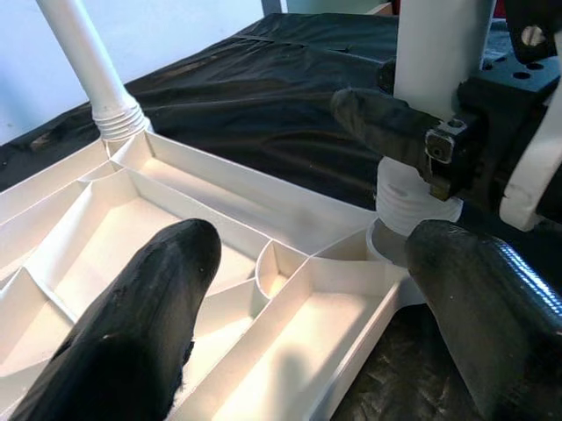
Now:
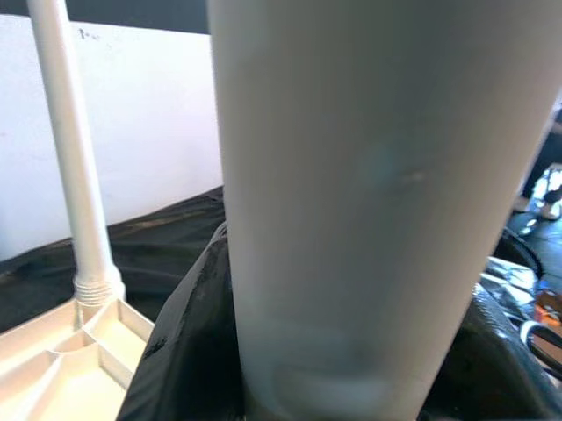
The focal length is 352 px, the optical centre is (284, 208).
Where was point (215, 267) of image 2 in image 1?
on the gripper
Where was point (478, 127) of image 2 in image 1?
out of view
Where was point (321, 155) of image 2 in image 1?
out of view
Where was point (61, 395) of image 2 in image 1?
[103, 219]
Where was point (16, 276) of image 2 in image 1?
[51, 139]
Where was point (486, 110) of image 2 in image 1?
out of view
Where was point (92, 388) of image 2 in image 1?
[131, 211]
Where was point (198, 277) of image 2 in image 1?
on the gripper
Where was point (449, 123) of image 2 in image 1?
out of view
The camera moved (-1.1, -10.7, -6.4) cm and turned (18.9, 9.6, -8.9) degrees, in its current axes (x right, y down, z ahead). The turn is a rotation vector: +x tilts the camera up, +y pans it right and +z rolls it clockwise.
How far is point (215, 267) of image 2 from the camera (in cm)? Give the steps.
Match in image 1: it moves with the camera, so can't triangulate
Depth by eye ~ 7.0 cm
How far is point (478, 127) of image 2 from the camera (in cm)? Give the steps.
Match in image 1: out of view, so can't triangulate
Depth by eye ~ 4.3 cm
